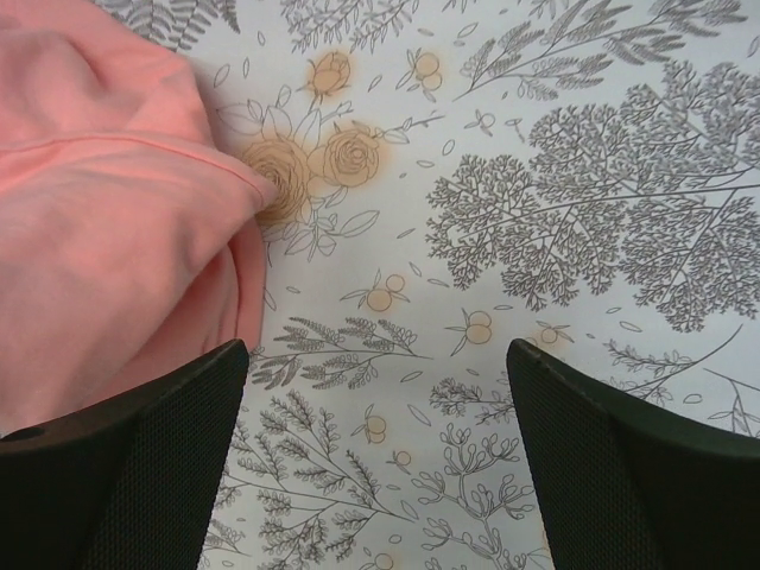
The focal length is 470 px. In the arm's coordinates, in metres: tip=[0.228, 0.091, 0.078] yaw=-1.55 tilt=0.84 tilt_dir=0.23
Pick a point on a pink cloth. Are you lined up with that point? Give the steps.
Pink cloth: pixel (133, 248)
Where the gripper would land if it went straight down: (411, 323)
Offset right in the image ≈ -0.090 m
Offset up in the image ≈ 0.033 m
Image right, in the arm's axes = (cos(yaw), sin(yaw)) = (cos(-1.55), sin(-1.55)) = (0.021, -1.000)
Image up, in the arm's axes = (-sin(yaw), cos(yaw)) = (1.000, 0.021)
Move = offset right · image right + offset up · image up = -0.090 · (0.021, -1.000) + 0.033 · (1.000, 0.021) = (0.031, 0.091) m
Target = tip + move = (0.228, 0.091) + (0.031, 0.091) = (0.259, 0.182) m
Distance to move = √(0.031² + 0.091²) = 0.096 m
Lined up (within 0.02 m)? 0.096 ≥ 0.02, so no
